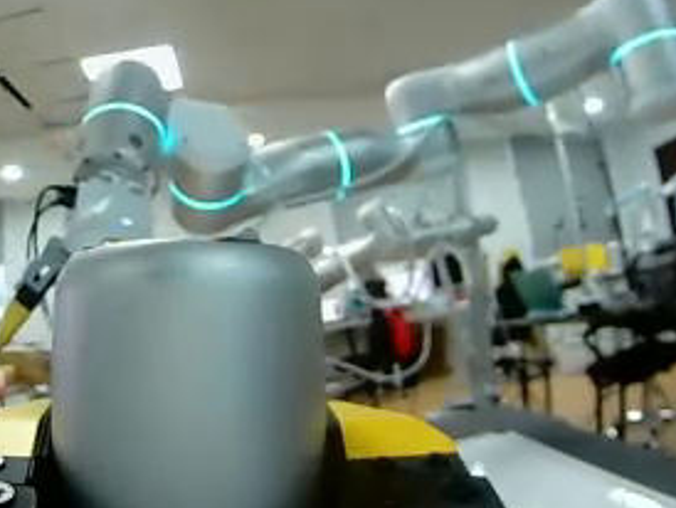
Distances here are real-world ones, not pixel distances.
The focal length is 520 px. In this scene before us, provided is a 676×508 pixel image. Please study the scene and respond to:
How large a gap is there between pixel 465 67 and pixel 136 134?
0.498 m

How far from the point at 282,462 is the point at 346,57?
149.36 inches

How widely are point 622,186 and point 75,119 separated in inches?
205.02

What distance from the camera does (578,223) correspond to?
4745 millimetres

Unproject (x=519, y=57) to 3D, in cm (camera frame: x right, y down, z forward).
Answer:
(27.4, -26.5, 68.7)

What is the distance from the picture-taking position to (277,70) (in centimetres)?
356.7

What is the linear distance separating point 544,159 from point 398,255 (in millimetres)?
4143

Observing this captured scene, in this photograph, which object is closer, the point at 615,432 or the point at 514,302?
the point at 615,432

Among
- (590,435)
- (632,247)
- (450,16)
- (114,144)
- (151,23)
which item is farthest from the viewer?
(632,247)

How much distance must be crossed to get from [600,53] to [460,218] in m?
1.521

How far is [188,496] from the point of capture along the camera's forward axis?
0.073 m

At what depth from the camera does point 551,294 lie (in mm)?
2471

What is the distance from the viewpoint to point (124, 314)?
7.6cm

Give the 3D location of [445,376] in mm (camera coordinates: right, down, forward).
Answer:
(1059, 1164, 4861)

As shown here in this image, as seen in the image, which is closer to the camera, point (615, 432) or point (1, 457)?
point (1, 457)

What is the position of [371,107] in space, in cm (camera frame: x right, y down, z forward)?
(32.9, -129.4, 457.7)

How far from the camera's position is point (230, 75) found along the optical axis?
3.463m

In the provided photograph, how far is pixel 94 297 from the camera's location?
0.077 metres

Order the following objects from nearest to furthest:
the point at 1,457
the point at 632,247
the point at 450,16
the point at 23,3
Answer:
the point at 1,457, the point at 23,3, the point at 450,16, the point at 632,247

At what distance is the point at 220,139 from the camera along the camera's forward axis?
1.918ft

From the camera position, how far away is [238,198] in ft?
2.145

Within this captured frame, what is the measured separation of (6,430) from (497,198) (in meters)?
5.460

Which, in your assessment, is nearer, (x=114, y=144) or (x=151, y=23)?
(x=114, y=144)
